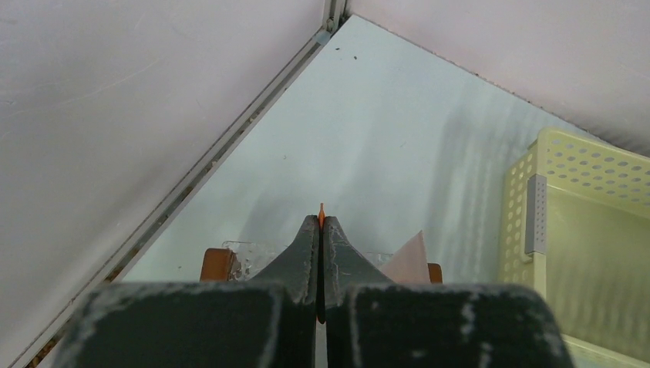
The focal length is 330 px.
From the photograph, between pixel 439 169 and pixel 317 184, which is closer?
pixel 317 184

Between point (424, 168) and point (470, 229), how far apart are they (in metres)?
0.09

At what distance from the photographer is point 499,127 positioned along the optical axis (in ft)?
1.46

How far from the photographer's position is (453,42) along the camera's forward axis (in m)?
0.48

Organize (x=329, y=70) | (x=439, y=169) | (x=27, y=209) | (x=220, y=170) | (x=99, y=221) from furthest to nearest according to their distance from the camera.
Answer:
(x=329, y=70), (x=439, y=169), (x=220, y=170), (x=99, y=221), (x=27, y=209)

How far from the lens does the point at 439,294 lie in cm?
3.3

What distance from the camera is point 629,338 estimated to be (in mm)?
337

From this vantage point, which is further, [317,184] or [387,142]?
[387,142]

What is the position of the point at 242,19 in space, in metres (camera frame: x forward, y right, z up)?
(0.354, -0.088, 0.176)

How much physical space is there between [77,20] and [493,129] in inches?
17.73

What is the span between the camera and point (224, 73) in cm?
37.5

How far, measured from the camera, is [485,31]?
1.464 ft

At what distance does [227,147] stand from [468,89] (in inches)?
13.59

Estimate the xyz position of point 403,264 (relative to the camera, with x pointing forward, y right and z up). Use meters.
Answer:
(0.197, 0.047, -0.048)

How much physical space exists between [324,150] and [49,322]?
1.094ft

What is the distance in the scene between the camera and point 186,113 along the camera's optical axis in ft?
1.15

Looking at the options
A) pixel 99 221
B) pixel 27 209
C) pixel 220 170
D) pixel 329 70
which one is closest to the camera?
pixel 27 209

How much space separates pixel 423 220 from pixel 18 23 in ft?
1.19

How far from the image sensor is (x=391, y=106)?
0.44 m

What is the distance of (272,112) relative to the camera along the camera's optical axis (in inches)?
16.32

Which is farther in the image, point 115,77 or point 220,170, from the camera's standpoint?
point 220,170

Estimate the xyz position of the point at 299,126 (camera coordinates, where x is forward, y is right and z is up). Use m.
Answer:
(0.410, -0.031, 0.070)

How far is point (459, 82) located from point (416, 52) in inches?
3.06
